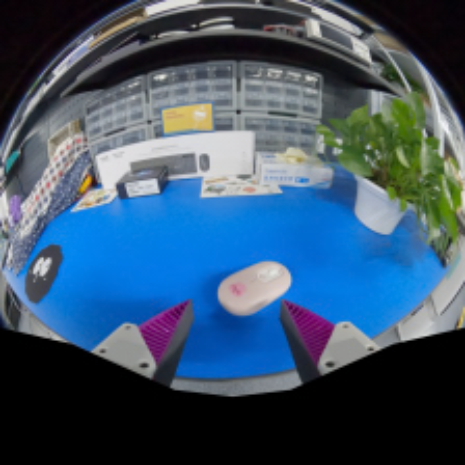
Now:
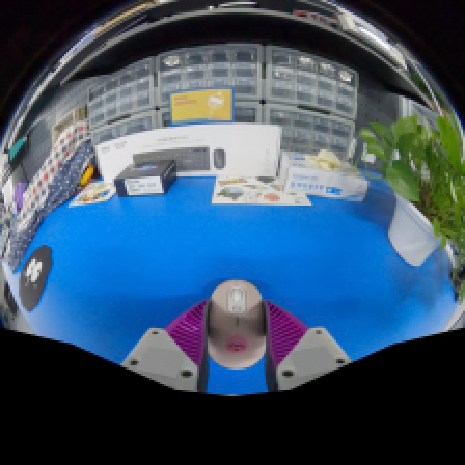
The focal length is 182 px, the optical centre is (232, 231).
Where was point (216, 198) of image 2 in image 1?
[204, 194]
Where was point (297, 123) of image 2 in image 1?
[269, 127]
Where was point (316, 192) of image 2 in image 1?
[286, 182]
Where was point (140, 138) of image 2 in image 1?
[136, 147]
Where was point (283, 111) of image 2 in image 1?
[256, 118]
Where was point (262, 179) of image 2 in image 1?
[241, 177]
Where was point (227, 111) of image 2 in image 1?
[209, 122]
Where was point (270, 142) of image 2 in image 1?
[246, 145]
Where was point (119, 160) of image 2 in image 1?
[117, 168]
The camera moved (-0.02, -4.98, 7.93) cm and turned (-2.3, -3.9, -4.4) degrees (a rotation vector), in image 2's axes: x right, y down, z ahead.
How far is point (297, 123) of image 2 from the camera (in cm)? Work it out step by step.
In image 1: (269, 127)
Lens distortion: too large to triangulate
Depth ≈ 41.0 cm
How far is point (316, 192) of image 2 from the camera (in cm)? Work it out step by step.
In image 1: (286, 182)
Lens distortion: too large to triangulate
Depth ≈ 38.8 cm
